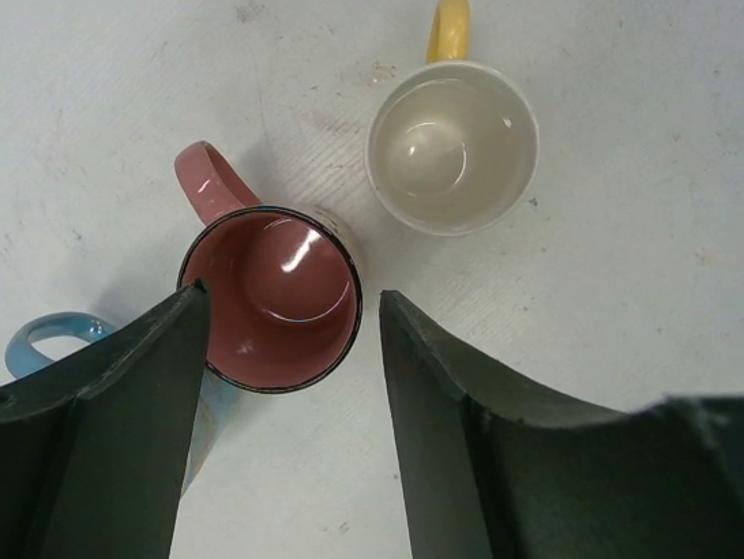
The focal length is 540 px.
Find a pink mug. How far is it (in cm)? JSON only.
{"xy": [277, 266], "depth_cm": 35.1}
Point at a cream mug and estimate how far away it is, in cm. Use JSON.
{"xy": [453, 142], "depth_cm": 33.5}
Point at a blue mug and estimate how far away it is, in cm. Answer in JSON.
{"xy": [26, 360], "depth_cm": 27.7}
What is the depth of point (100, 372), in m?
0.087
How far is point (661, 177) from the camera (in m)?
0.328
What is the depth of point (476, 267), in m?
0.345
